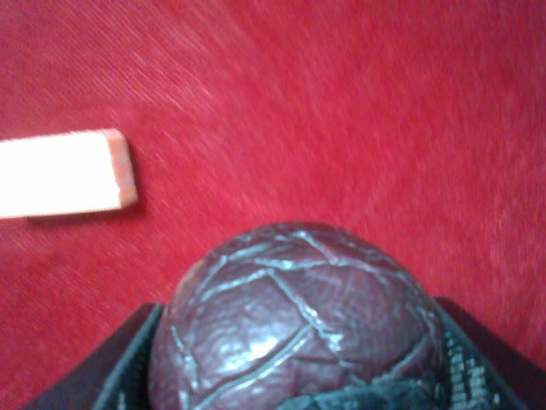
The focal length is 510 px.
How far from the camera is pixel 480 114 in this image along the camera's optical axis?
0.824 ft

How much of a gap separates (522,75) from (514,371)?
0.200 m

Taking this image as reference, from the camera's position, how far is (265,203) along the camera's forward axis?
0.871ft

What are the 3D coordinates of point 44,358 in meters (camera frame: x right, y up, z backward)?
(-0.126, -0.084, -0.289)

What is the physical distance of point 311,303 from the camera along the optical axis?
8.4cm

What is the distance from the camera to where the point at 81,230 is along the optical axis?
27.4 centimetres

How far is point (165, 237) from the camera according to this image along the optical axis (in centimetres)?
27.2

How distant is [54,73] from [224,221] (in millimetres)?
112

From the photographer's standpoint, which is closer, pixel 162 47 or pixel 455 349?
pixel 455 349

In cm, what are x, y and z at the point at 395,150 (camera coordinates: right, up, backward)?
(6.2, 2.8, -25.7)

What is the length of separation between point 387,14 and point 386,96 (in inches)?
1.49

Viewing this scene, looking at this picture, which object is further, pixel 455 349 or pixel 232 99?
pixel 232 99

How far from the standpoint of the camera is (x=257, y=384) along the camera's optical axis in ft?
0.258

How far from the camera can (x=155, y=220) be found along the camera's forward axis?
10.65 inches

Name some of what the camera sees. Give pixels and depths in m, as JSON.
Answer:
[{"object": "dark maroon-brown wrinkled ball", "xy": [294, 311], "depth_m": 0.084}]

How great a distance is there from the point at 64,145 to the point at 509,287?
0.230 m

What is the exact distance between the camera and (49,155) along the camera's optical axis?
0.237 meters
